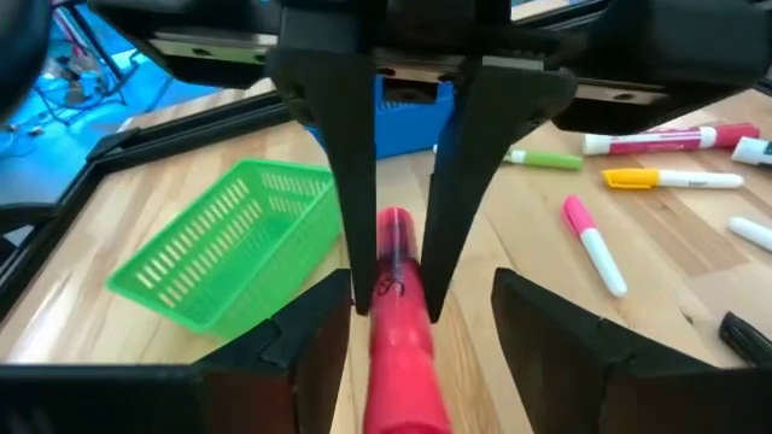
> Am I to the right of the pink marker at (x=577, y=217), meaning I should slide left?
no
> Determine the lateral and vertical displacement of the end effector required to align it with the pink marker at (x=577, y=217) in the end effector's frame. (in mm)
right by 123, then down by 36
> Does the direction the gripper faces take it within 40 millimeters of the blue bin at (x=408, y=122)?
yes
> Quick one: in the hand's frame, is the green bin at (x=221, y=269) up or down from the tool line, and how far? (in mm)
down by 98
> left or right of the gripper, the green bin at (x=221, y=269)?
left
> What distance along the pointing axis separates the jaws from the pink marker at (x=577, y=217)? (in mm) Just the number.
164
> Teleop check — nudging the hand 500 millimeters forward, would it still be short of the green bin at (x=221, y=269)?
no
